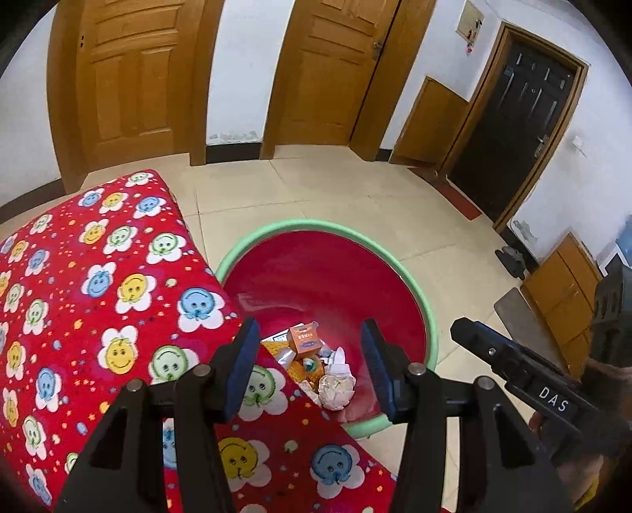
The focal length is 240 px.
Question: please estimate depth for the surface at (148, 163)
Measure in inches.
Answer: 46.5

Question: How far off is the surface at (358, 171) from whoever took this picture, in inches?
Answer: 66.0

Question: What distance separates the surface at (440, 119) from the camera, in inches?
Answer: 66.7

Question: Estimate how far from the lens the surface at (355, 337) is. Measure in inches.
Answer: 16.0

